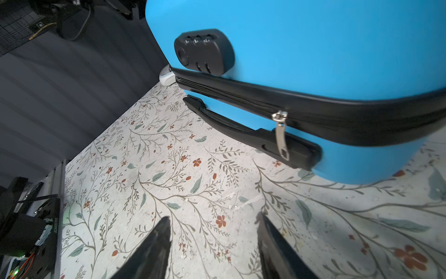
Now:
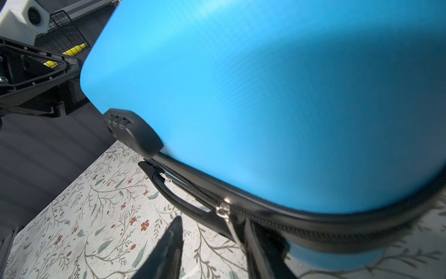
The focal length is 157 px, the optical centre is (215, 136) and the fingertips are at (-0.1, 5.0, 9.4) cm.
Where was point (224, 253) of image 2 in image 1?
[288, 186]
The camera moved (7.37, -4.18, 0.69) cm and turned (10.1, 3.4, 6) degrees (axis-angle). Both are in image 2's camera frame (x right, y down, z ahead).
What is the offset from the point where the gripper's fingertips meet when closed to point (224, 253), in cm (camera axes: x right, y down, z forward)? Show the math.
Match in image 1: (288, 186)
Lens distortion: small
With the camera's turn undone = (288, 186) rotated by (-10.1, -3.4, -6) degrees = (288, 209)
Disparity in x = 288 − 224 = 64 px
Pixels from centre = 288 − 215 = 73 px
Depth = (focal length × move right − pixels from centre × move ahead) ÷ disparity = (157 × 7.37 − 73 × 0.69) ÷ 64 = (1157.09 − 50.37) ÷ 64 = 1106.72 ÷ 64 = 17.3 cm
Right of the camera ≈ 1.0 cm
Down from the camera ≈ 12.2 cm
Offset = (right, down, depth) − fingertips = (1.0, 12.2, 17.3) − (-0.1, 5.0, 9.4) = (1.1, 7.2, 7.9) cm
Between the fingers? no
